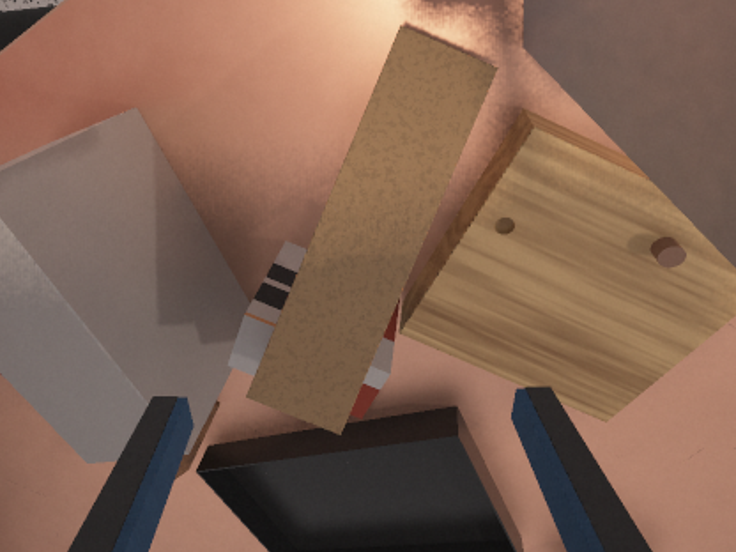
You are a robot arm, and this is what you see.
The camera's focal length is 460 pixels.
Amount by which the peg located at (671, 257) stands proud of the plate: 0.3 in
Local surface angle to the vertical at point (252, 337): 90°
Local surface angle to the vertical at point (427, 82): 61°
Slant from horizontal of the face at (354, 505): 0°
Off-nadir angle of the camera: 36°
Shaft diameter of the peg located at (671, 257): 0.5 in
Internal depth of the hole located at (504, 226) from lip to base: 0.2 in
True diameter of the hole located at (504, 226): 0.4 in
